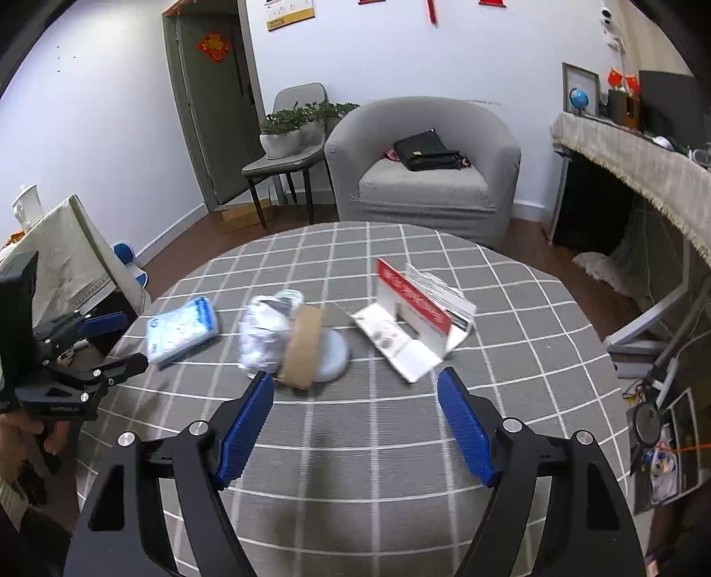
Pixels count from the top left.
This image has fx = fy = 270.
Question: I need to know which of point (476,207) and point (382,432) is farther from the camera.
Answer: Point (476,207) is farther.

Question: From the camera's point of view, which is nearer: the wrapper seen at (264,335) or point (168,141)?
Answer: It's the wrapper seen at (264,335).

Question: I'd like to know the distance between point (285,81) and the tape roll seen at (304,346).
Answer: It's about 1.753 m.

Question: Compute the depth of the tape roll seen at (304,346) in camera coordinates.
Answer: I'd estimate 0.167 m.

Question: How far is point (319,320) from where the picture was taken?
Answer: I'd say 0.180 m.

